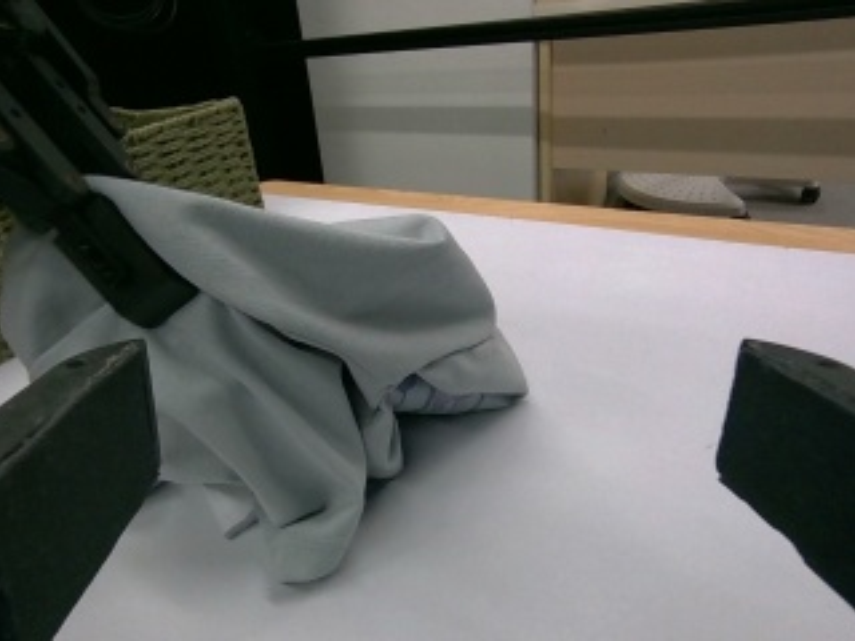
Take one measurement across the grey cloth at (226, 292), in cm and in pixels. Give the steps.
Actual size ≈ 15.2 cm
Edge pixels: (90, 179), (397, 433)
Size in the image = √((397 - 90)² + (433 - 179)²) = 398 px
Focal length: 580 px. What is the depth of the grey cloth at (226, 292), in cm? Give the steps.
Depth = focal length × actual size / size in the image = 580 × 15.2 / 398 = 22.2 cm
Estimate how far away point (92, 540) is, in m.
0.074
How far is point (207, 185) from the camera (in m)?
0.507
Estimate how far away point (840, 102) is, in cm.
113.1
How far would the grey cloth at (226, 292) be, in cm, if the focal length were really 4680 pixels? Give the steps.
Depth = focal length × actual size / size in the image = 4680 × 15.2 / 398 = 178.7 cm
